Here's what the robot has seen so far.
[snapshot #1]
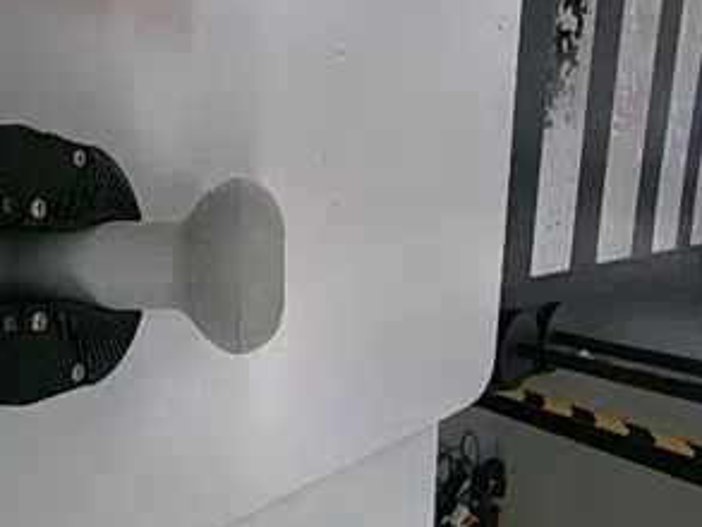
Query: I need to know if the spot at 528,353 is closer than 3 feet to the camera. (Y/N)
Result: N
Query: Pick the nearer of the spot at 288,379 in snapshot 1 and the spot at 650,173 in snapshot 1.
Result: The spot at 288,379 in snapshot 1
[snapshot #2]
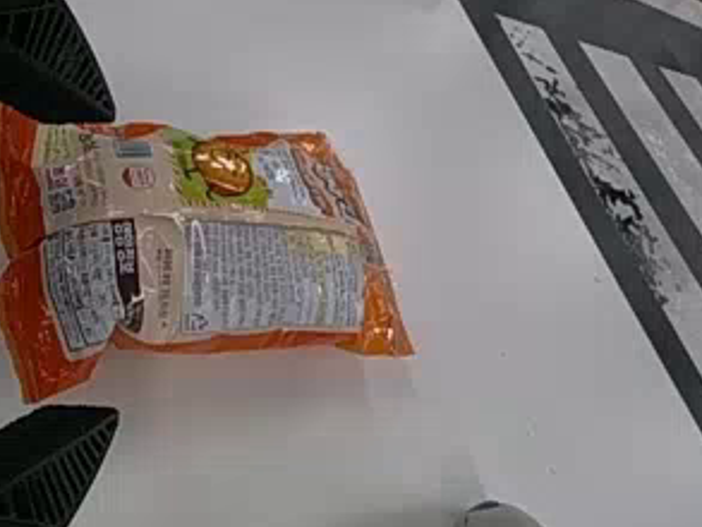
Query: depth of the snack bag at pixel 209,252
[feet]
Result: 0.8 feet
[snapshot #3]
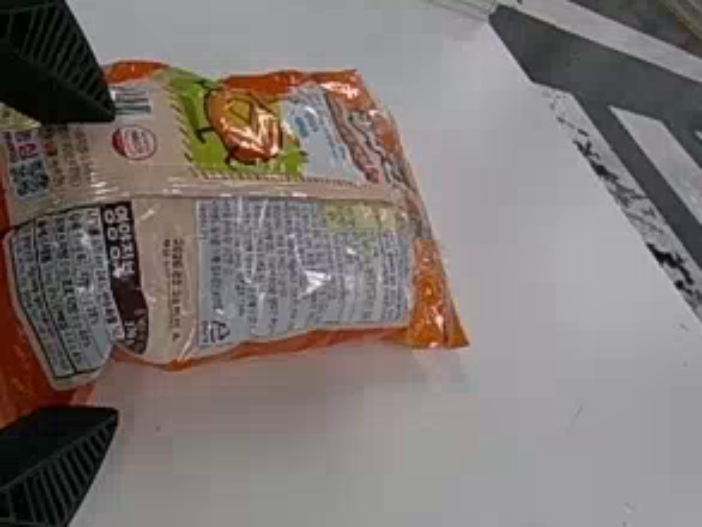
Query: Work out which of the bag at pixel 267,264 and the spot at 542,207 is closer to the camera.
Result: The bag at pixel 267,264
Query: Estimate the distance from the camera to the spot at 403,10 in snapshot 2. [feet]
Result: 2.0 feet
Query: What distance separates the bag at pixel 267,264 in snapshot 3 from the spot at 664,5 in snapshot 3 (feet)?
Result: 24.0 feet
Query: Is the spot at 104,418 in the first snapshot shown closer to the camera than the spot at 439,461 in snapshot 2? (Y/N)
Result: Y
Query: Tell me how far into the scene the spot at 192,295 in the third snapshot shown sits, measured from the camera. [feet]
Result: 0.6 feet
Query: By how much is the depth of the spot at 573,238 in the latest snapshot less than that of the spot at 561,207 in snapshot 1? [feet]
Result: 6.4 feet
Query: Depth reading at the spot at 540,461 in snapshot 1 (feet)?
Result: 6.9 feet
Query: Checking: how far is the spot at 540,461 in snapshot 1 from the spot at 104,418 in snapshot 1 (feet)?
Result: 7.1 feet
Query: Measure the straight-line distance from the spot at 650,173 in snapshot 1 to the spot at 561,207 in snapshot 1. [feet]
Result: 4.0 feet
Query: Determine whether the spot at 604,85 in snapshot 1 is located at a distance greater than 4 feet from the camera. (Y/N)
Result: Y
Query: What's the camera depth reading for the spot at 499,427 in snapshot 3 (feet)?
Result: 0.9 feet
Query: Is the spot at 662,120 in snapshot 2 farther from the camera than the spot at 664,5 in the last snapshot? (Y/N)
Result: N
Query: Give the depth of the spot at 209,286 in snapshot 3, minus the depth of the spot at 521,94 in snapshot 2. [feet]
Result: -7.4 feet
